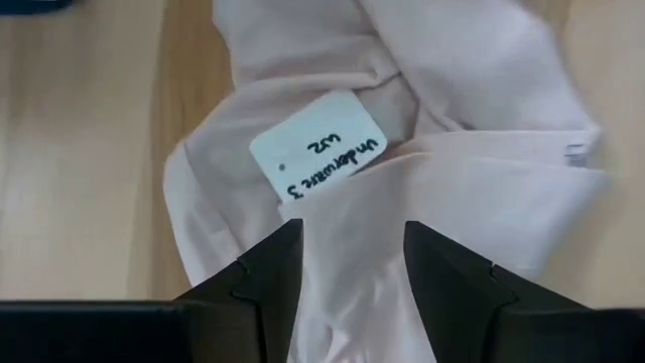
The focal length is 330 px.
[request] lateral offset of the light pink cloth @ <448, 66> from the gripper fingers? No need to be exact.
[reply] Right by 4 centimeters.
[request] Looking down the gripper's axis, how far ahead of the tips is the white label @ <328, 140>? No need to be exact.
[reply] 4 centimeters.
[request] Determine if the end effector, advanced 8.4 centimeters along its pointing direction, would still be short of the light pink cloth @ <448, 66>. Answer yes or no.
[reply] No.
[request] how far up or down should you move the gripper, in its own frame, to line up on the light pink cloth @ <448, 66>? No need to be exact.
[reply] Up by 6 centimeters.
